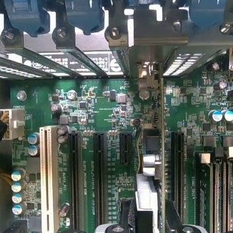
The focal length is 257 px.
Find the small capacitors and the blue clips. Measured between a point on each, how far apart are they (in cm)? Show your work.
Small capacitors: pixel (217, 116), depth ≈ 19.6 cm
Blue clips: pixel (82, 8), depth ≈ 8.3 cm
Offset across the image ≈ 9.1 cm
Depth offset = 19.6 - 8.3 = 11.3 cm
Total distance = sqrt(offset across the image^2 + depth offset^2) = sqrt(9.1^2 + 11.3^2) = 14.5 cm
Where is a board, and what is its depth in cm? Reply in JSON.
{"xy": [206, 103], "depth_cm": 20.4}
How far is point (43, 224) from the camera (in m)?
0.199
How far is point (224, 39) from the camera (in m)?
0.095
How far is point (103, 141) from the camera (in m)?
0.206
